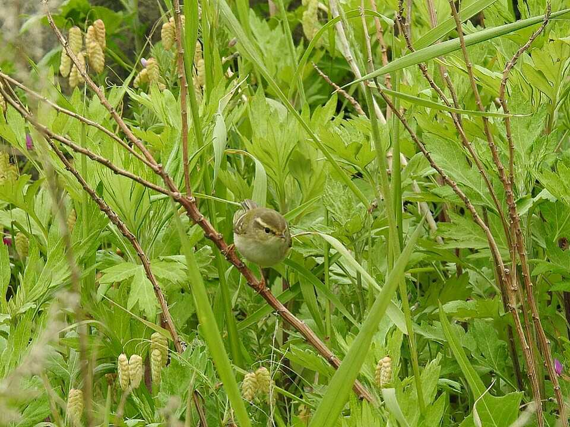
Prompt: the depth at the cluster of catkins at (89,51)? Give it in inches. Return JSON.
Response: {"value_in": 44.9}

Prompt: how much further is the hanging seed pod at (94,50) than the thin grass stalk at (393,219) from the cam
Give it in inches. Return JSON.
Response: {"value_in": 12.0}

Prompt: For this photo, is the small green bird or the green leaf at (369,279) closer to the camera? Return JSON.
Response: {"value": "green leaf"}

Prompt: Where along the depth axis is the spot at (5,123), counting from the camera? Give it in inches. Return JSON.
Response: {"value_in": 43.8}

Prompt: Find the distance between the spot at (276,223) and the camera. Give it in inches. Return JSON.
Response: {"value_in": 40.2}

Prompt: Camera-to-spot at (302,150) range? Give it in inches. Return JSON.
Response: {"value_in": 44.5}

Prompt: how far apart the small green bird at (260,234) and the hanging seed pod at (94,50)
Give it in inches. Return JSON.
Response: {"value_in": 11.1}

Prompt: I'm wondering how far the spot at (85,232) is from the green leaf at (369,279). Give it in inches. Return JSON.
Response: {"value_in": 12.0}

